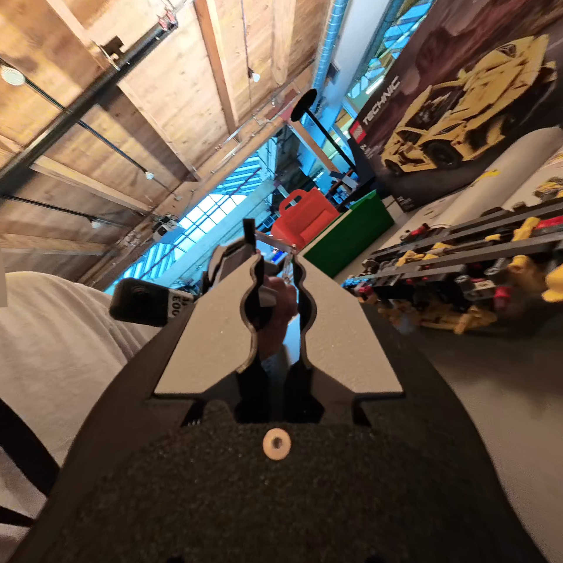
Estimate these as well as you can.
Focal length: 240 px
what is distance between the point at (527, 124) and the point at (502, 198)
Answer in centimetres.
Roughly 16.9cm in a straight line.
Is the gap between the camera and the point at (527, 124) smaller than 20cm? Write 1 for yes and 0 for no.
0
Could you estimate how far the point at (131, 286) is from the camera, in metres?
The point at (131, 286) sits about 0.243m away.
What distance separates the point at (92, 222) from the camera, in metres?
It's about 4.151m away.
